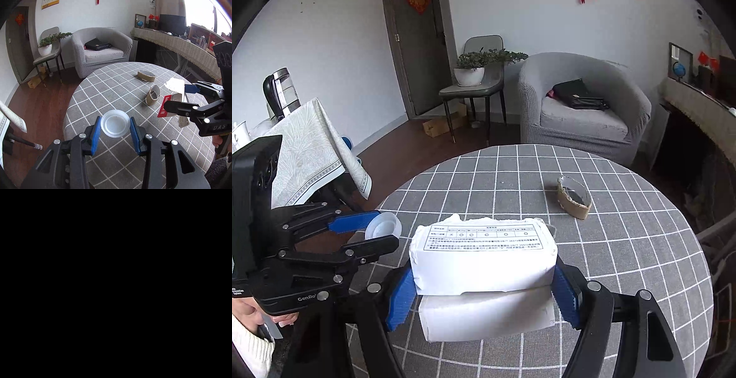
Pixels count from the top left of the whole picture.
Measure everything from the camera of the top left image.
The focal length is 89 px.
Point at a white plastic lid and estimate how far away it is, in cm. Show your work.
Location: (115, 125)
Edges: (113, 109), (117, 138)
Size in the image = √((117 - 113)² + (138 - 109)²) = 29 px
Real size ≈ 4.0 cm
Distance = focal length · real size / size in the image = 89 · 4.0 / 29 = 12.3 cm
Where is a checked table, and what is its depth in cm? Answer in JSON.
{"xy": [116, 90], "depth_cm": 23.4}
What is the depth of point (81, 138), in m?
0.072
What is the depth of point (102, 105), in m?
0.196
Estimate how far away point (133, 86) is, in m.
0.252
